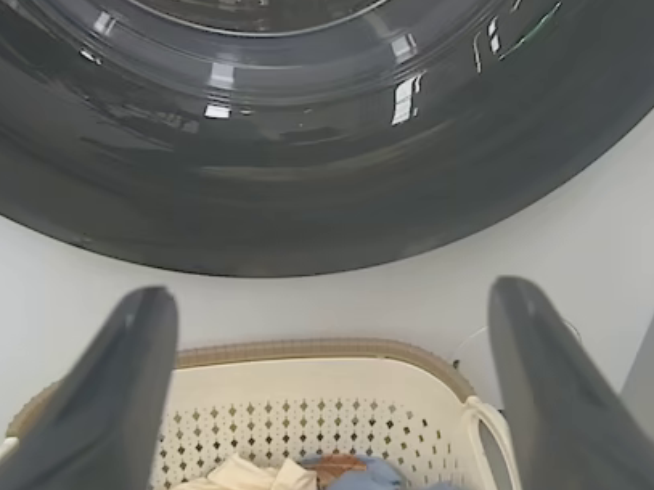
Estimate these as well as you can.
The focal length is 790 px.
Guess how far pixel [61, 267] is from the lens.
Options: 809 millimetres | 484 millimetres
484 millimetres
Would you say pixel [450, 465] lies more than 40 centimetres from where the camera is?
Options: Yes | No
Yes
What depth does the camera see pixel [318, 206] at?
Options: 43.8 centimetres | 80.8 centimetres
43.8 centimetres
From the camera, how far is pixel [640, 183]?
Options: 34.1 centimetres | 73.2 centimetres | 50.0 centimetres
50.0 centimetres
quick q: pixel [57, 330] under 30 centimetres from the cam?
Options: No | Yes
No
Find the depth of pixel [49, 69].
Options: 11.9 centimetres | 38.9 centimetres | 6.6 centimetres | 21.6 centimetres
38.9 centimetres
